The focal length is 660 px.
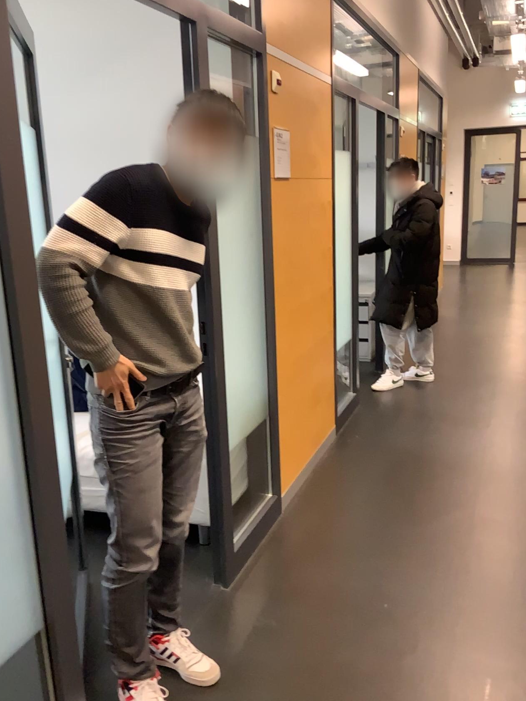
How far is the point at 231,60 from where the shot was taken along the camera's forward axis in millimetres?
2978

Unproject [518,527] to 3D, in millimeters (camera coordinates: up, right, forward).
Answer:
(-788, 1136, 2971)

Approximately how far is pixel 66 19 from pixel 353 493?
2.91 m

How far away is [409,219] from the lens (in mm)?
4802

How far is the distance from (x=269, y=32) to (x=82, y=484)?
2.04 metres

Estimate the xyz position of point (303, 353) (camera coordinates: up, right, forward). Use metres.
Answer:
(-0.02, 0.21, 3.47)

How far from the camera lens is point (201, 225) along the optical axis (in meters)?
1.85

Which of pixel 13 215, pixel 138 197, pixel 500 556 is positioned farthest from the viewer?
pixel 500 556

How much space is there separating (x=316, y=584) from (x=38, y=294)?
1.66m

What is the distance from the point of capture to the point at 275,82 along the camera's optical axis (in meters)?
3.03

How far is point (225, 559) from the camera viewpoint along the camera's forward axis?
266 centimetres

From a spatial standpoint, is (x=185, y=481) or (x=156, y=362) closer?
(x=156, y=362)

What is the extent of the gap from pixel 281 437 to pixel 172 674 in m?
1.36

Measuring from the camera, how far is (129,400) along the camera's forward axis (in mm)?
1782

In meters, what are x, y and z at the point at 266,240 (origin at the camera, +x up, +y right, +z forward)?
(0.48, 0.01, 2.90)

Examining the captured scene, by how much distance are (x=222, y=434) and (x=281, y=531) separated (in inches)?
31.1

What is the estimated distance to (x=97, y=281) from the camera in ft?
5.73

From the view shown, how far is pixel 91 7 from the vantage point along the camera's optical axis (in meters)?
3.43

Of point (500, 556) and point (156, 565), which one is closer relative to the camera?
point (156, 565)

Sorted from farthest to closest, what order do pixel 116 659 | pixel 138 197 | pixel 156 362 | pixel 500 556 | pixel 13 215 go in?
pixel 500 556
pixel 116 659
pixel 156 362
pixel 138 197
pixel 13 215

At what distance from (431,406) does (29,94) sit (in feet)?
12.3

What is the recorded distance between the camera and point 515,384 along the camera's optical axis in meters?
4.97
